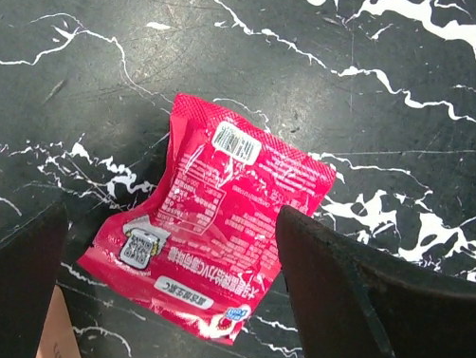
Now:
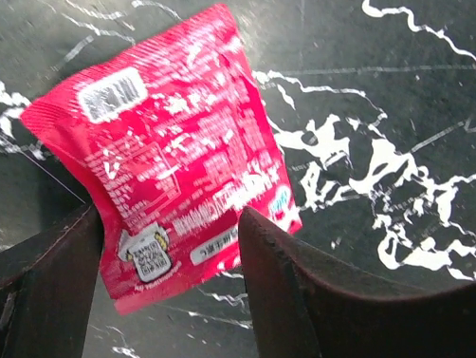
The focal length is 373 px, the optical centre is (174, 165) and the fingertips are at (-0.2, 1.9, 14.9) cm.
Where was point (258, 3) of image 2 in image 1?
[313, 98]
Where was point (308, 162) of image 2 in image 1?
[358, 231]
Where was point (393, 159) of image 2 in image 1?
[442, 231]
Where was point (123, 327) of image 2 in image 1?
out of view
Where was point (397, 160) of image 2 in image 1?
[446, 233]
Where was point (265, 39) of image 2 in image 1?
[318, 126]
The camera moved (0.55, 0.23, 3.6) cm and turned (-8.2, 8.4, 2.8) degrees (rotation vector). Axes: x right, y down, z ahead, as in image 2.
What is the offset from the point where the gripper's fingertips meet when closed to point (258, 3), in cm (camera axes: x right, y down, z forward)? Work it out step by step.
Match in image 1: (313, 98)
Lens distortion: small
With the camera's turn undone = (313, 98) rotated by (8.2, -8.4, -2.8) degrees = (253, 40)
Disparity in y = 40 - 3 = 37 px
Pixels from centre = 40 - 165 = -125 px
Depth = (focal length · move down - pixels from centre · move ahead) / disparity = (373 · 0.23 - (-125) · 3.6) / 37 = (85.79 - (-450)) / 37 = 535.79 / 37 = 14.5 cm
Right of the camera = (x - centre x) · depth / focal length = (258 - 174) · 14.5 / 373 = 3.3 cm
Down from the camera = (y - centre y) · depth / focal length = (3 - 165) · 14.5 / 373 = -6.3 cm
From the fingertips = (right, down, depth) - fingertips = (3.3, -6.3, 14.5) - (-0.2, 1.9, 14.9) = (3.5, -8.2, -0.4) cm
Between the fingers? no
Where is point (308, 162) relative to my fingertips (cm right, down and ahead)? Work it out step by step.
Match in image 1: (358, 231)
Lens distortion: small
With the camera's turn undone = (358, 231) rotated by (8.2, -8.4, -2.8) degrees = (294, 168)
Disparity in x = 294 - 308 = -14 px
Pixels from centre = 294 - 174 = 120 px
Depth = (focal length · move right - pixels from centre · move ahead) / disparity = (373 · 0.55 - 120 · 3.6) / (-14) = (205.15 - 432) / (-14) = -226.85 / (-14) = 16.2 cm
Right of the camera = (x - centre x) · depth / focal length = (308 - 174) · 16.2 / 373 = 5.8 cm
Down from the camera = (y - centre y) · depth / focal length = (162 - 165) · 16.2 / 373 = -0.1 cm
From the fingertips = (right, down, depth) - fingertips = (5.8, -0.1, 16.2) - (-0.2, 1.9, 14.9) = (6.0, -2.0, 1.3) cm
Between the fingers? no
